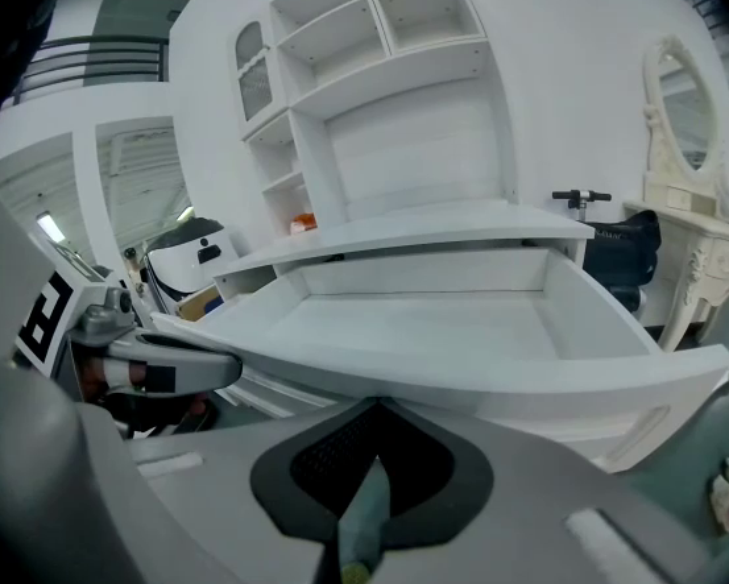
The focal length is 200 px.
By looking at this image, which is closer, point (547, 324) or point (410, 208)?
point (547, 324)

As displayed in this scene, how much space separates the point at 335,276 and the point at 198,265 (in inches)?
42.21

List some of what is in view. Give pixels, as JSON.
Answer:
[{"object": "oval mirror", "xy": [682, 94]}]

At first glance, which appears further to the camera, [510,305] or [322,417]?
[510,305]

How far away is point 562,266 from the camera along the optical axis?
0.668 feet

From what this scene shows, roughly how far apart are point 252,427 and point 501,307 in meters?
0.32

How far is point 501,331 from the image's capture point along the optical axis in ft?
0.71

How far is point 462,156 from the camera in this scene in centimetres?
62.9

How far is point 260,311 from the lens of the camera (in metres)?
0.38

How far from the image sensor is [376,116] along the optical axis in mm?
686

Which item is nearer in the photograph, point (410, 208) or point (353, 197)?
point (410, 208)

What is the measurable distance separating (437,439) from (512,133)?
68.9 centimetres

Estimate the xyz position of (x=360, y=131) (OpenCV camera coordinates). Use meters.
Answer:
(-0.029, -0.691, 0.738)

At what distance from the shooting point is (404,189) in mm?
778

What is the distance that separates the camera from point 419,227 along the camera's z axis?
32.9 cm

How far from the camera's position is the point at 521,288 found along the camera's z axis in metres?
0.29

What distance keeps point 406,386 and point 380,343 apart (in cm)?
16.1

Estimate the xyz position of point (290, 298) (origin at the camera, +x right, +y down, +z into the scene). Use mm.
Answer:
(-174, 14, 460)
